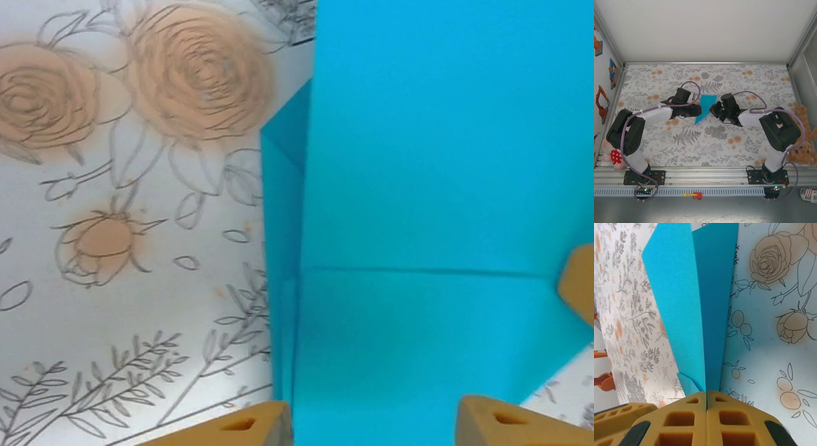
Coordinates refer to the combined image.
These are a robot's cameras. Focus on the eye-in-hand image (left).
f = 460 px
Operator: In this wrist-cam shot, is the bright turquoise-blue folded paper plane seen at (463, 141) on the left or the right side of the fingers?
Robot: right
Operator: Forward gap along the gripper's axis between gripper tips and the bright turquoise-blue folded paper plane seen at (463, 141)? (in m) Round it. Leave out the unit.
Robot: 0.06
